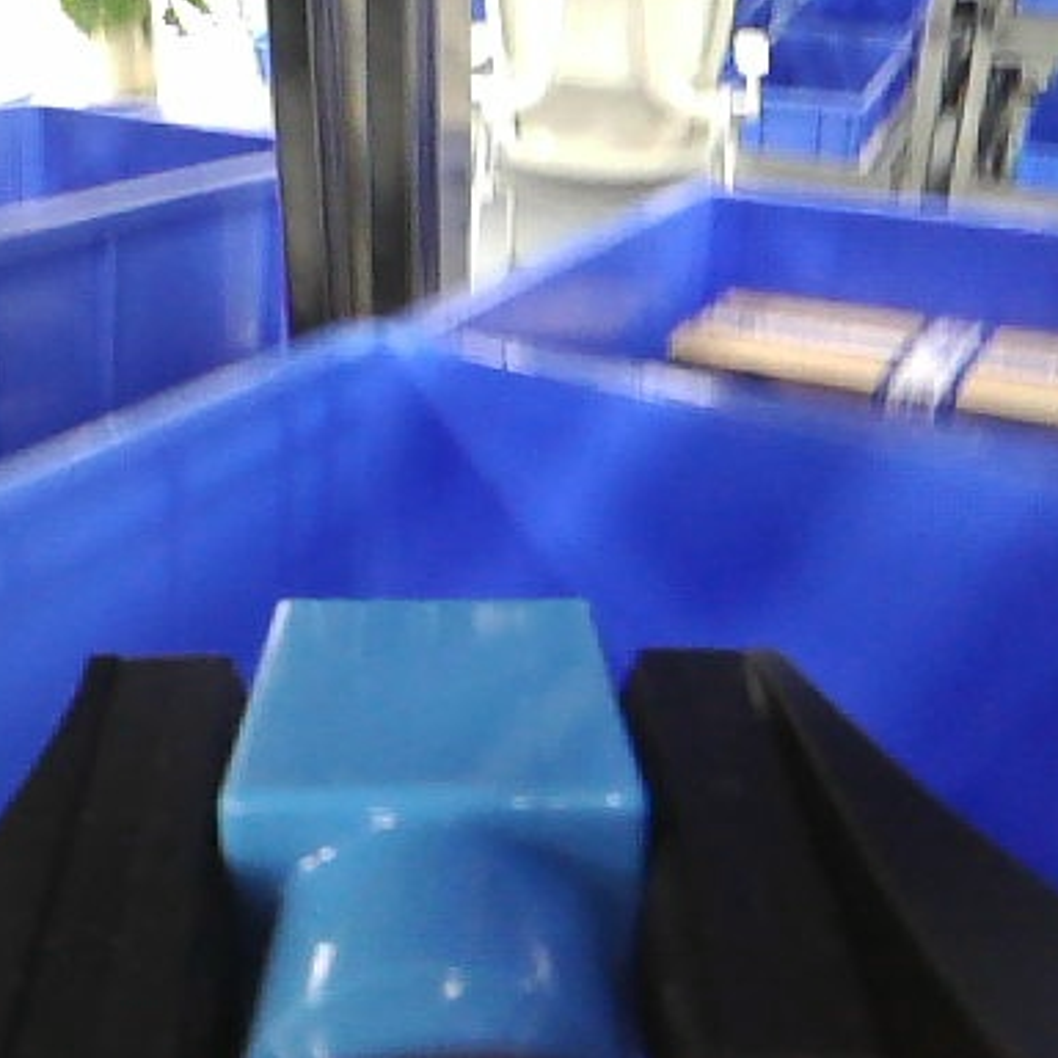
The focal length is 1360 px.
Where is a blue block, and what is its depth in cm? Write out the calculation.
Pixel: (436, 805)
Edge pixels: (224, 844), (643, 844)
Size in pixels = 643 − 224 = 419 px
True size ≈ 2.7 cm
Depth = focal length × true size / size in pixels = 1360 × 2.7 / 419 = 8.8 cm
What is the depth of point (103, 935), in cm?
7.9
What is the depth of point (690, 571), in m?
0.483
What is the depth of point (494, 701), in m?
0.102
